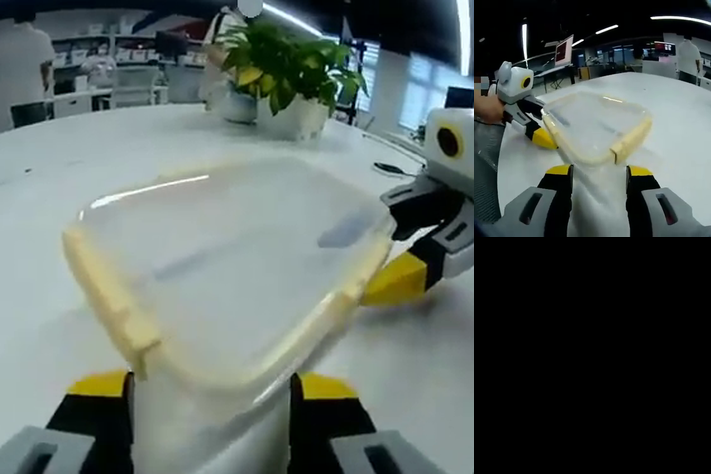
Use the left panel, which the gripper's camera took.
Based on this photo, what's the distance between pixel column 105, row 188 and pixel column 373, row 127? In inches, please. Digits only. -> 217.8
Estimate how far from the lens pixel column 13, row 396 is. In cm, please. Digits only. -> 8.1
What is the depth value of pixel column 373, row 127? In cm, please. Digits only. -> 449.0
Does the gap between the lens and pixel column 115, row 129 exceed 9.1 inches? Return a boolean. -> True
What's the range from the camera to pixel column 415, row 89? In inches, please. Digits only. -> 144.2
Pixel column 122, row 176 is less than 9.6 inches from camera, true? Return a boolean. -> False
